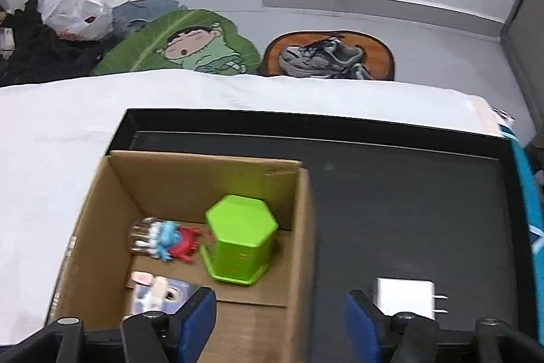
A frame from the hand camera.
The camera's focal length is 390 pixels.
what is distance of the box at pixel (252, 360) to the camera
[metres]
Estimated at 0.284 m.

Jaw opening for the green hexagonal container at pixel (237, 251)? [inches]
About 2.0 in.

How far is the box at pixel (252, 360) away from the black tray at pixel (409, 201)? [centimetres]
Somewhere around 20.8 cm.

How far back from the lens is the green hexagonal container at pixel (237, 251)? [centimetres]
Estimated at 28.2 cm.

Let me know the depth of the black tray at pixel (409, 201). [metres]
0.364 m.

